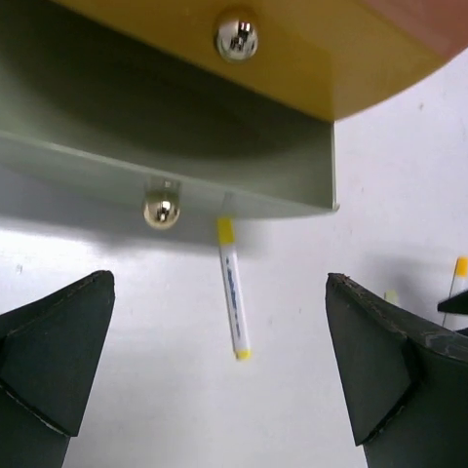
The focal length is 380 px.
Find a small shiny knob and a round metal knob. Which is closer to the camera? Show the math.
Small shiny knob: pixel (237, 36), depth ≈ 16.8 cm
Round metal knob: pixel (162, 207), depth ≈ 21.8 cm
Compare the depths: 16.8 < 21.8
Closer to the camera: small shiny knob
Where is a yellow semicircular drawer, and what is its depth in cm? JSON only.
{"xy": [331, 58], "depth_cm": 19.6}
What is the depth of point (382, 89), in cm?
21.8
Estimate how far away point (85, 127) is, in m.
0.237
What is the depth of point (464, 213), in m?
0.537
